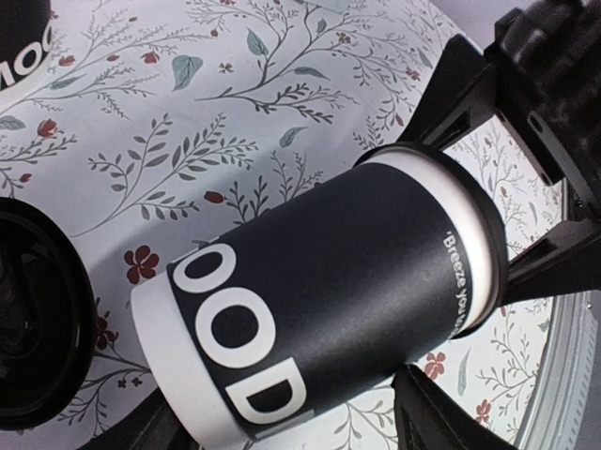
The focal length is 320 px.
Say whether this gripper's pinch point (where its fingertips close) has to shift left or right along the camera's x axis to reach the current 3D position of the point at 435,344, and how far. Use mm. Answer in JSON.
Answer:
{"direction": "right", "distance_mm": 45}

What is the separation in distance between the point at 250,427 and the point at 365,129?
0.192m

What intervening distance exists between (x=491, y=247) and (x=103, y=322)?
15.0 cm

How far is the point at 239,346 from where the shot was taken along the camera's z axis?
0.071m

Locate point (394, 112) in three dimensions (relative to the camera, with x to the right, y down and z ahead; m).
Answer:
(0.076, -0.085, 0.234)

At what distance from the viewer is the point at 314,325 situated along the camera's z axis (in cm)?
7.5

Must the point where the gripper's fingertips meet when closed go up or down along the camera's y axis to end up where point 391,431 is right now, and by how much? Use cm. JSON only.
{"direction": "down", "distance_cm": 6.1}

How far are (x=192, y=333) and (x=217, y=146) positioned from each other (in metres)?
0.115

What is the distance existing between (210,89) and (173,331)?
5.91 inches

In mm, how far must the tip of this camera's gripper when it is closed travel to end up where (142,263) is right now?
84

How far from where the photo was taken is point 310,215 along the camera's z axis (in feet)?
0.295

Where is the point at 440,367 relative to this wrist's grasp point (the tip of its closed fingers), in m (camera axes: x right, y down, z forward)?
(0.086, 0.037, 0.072)

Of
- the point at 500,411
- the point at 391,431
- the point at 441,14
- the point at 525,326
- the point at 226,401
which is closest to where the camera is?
the point at 226,401

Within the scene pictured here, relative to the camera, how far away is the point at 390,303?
0.081 meters

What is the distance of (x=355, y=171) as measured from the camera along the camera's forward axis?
0.338 feet

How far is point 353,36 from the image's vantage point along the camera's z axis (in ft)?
0.845

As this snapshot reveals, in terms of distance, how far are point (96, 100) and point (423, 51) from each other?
12.60 inches

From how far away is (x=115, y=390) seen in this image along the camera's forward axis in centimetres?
10.5

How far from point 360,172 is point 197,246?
8.2cm

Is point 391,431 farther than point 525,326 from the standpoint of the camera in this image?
No

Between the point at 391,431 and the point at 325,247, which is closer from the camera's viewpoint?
the point at 325,247

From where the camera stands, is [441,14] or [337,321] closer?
[337,321]

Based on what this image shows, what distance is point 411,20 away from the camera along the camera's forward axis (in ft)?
1.085

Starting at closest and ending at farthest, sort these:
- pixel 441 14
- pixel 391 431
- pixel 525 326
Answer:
1. pixel 391 431
2. pixel 525 326
3. pixel 441 14

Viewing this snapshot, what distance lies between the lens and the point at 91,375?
4.05 inches

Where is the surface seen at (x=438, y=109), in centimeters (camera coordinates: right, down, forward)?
(5.6, -4.5, 11.5)

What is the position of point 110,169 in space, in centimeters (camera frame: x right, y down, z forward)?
(-9.2, -2.5, 13.7)
